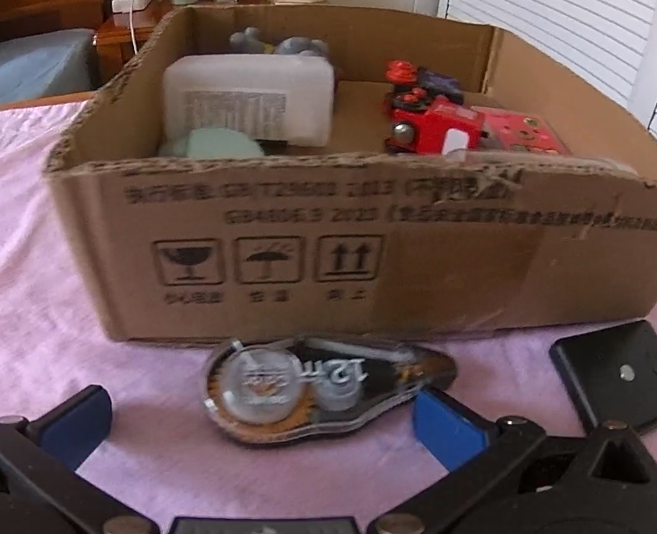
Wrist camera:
Tell me the distance from the viewpoint to the point at (x=118, y=117). Give it in millimeters.
=> 158
Which is the more faraway one, the point at (x=619, y=449) or the point at (x=368, y=336)?
=> point at (x=368, y=336)
Which is nearer to the camera, would you say: the point at (x=155, y=446) or the point at (x=140, y=64)?
=> point at (x=155, y=446)
Work out which of the point at (x=371, y=388) and the point at (x=237, y=220) is closer to the camera.
=> point at (x=237, y=220)
Judging from the image, how far is the point at (x=237, y=220) from the point at (x=619, y=449) (millimeters)?
=> 112
How far off is the point at (x=155, y=446) from the point at (x=371, y=388) (millimeters)?
=> 73
Can you estimate how far the point at (x=118, y=117) is from the point at (x=140, y=64) (millimeters)?
=> 46
